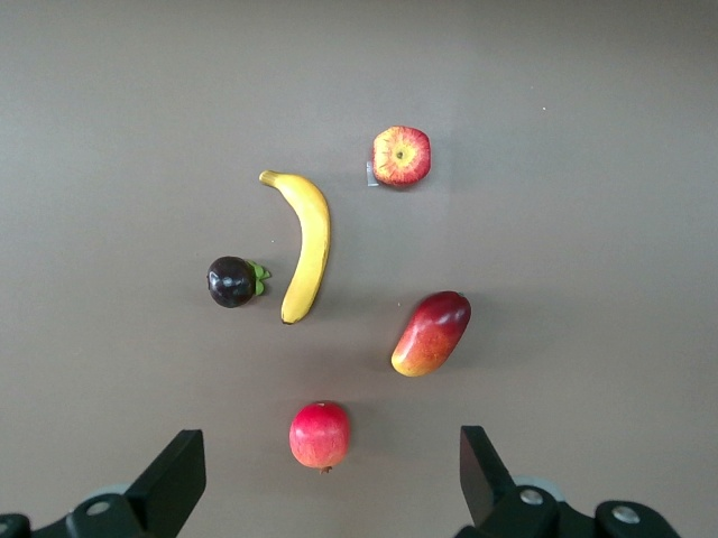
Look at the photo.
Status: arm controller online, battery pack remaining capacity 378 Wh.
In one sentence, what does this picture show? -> Several pieces of fruit are spread out on a plain grey surface, with two dark gripper fingers at the bottom edge.
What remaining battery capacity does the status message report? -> 378 Wh
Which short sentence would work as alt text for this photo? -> Assorted fruit lies scattered on a grey surface in front of a gripper.
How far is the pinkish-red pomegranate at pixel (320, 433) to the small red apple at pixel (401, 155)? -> About 340mm.
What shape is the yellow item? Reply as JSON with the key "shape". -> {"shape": "long and curved"}
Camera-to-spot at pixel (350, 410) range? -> About 582mm.
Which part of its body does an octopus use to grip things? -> An octopus grips things with the suckers on its arms.
